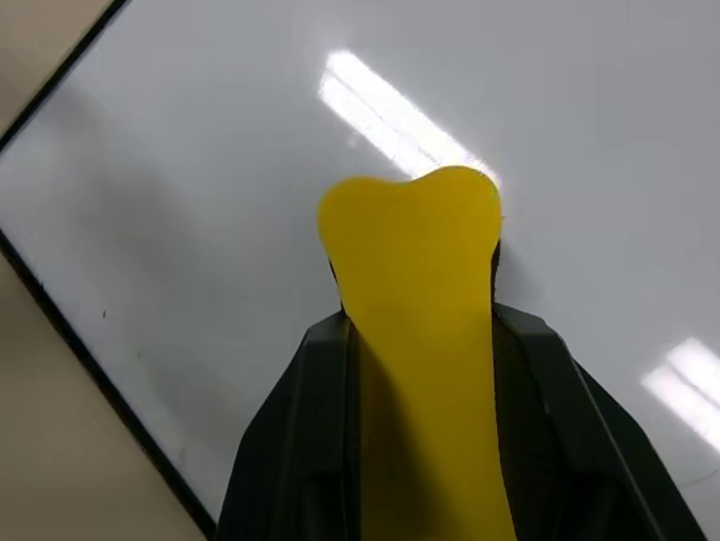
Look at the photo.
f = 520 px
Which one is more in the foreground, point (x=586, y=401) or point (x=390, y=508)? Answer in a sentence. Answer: From the camera's viewpoint, the closer of point (x=586, y=401) and point (x=390, y=508) is point (x=586, y=401).
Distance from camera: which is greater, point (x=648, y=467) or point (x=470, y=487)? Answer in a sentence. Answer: Between point (x=648, y=467) and point (x=470, y=487), the more distant from the lens is point (x=470, y=487).
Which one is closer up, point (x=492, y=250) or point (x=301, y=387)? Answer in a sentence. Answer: When point (x=492, y=250) and point (x=301, y=387) are compared by distance to the camera, the closer is point (x=301, y=387).
